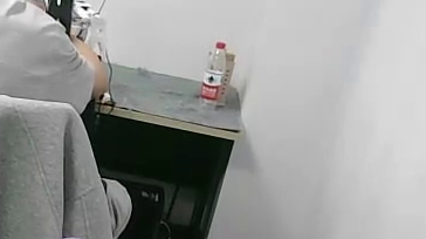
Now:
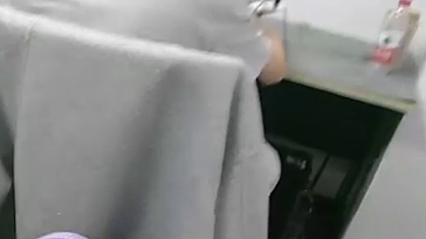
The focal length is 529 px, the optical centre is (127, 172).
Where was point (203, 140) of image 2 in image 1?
[44, 181]
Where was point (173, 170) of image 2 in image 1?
[20, 213]
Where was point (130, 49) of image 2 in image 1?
out of view
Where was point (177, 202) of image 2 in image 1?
out of view
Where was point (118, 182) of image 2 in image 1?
out of view
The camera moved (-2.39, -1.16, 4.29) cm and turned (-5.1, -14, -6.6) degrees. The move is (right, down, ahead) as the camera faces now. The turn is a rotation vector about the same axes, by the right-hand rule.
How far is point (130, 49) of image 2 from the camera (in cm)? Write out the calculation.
Same point in image 1: out of view, so can't triangulate
Estimated depth ≈ 53.7 cm
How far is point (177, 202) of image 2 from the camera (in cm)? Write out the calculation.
Same point in image 1: out of view, so can't triangulate
Estimated depth ≈ 59.5 cm
